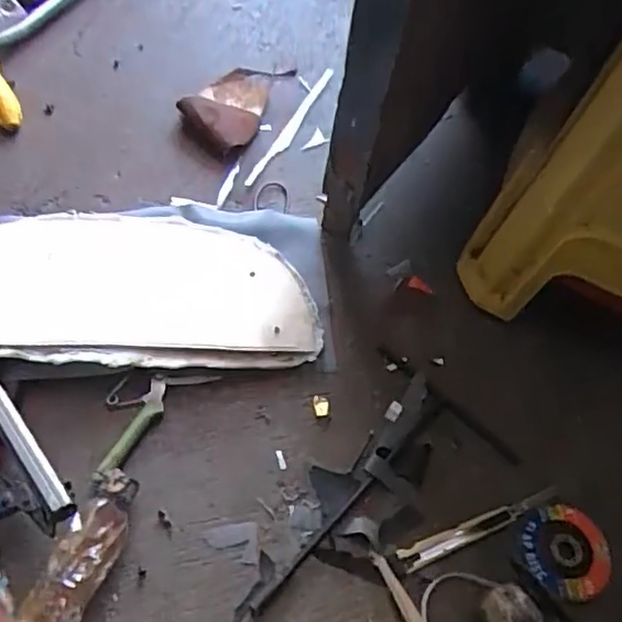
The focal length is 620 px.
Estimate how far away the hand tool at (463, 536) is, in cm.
59.3
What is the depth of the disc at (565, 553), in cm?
57.6
